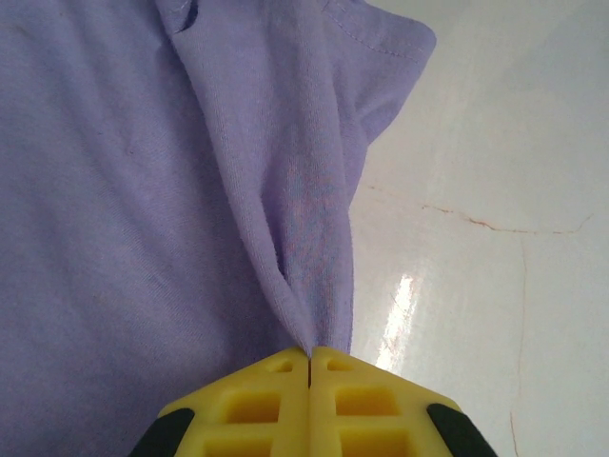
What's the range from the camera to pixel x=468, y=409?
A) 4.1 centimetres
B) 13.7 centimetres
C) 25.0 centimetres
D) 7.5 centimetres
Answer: B
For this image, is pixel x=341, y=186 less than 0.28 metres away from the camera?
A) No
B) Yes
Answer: B
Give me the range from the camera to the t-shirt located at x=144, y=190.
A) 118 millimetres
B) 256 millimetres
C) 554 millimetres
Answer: A
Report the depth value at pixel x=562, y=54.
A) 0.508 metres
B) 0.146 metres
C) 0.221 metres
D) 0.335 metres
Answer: C
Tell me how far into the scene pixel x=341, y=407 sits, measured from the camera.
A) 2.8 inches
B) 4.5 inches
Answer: A
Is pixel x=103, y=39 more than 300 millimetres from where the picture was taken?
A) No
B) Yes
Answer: A
